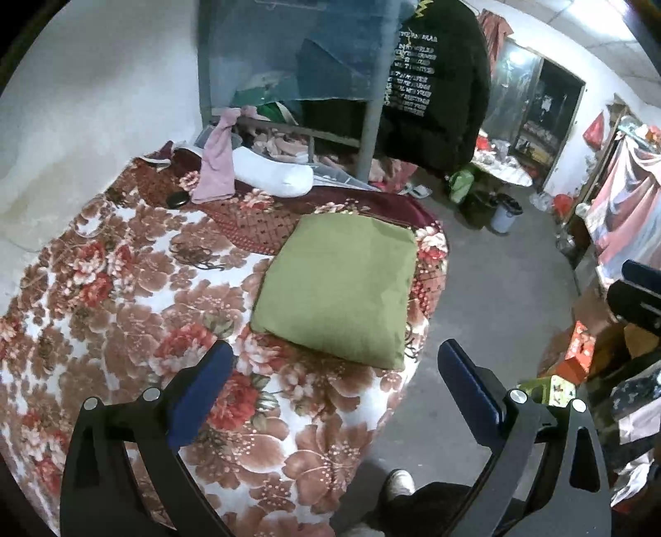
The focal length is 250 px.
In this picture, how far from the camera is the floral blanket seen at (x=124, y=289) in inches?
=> approx. 21 inches
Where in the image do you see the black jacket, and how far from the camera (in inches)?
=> (x=433, y=82), 22 inches
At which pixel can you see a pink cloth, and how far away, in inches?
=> (x=217, y=169), 34 inches
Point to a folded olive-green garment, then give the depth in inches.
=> (x=338, y=289), 21 inches
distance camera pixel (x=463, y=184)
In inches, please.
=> approx. 76 inches
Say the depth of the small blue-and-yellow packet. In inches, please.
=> not visible
